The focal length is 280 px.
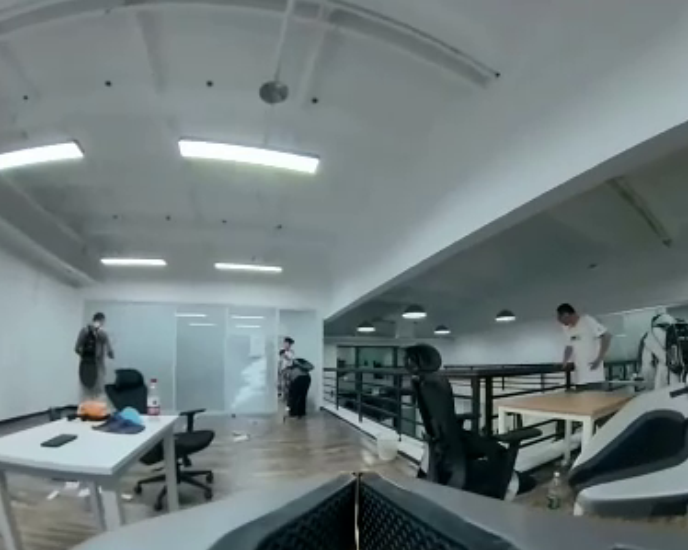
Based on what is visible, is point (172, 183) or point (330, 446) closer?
point (330, 446)

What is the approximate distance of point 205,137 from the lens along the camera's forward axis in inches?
126.26

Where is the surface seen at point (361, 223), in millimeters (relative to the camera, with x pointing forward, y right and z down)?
(4850, 296, -892)

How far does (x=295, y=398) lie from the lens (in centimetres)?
522.0

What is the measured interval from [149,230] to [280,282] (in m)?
2.91

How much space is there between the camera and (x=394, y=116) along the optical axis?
300.7 centimetres

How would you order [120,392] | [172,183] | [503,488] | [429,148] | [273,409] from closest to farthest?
1. [503,488]
2. [120,392]
3. [429,148]
4. [172,183]
5. [273,409]

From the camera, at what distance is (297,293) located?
608.3 centimetres

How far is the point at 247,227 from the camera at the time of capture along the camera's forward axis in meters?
5.47

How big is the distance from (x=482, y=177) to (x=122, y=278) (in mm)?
6471

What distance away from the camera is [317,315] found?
6104 millimetres

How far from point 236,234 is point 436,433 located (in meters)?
5.48

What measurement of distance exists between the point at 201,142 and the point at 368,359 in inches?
198.98

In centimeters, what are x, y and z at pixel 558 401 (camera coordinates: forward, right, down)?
(172.8, 174.8, 95.0)

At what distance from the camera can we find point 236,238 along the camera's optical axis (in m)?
5.76

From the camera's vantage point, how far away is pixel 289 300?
6.00 meters

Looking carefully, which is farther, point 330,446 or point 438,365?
point 330,446

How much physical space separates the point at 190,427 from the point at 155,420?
113.6cm

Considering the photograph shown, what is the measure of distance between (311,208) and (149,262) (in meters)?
3.09

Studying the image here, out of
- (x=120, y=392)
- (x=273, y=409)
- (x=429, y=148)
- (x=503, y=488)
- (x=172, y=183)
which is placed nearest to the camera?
(x=503, y=488)

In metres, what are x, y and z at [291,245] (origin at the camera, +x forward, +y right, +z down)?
(6.235, -1.157, -0.668)

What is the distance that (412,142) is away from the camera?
3.37 metres

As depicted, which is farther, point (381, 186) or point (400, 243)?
point (381, 186)
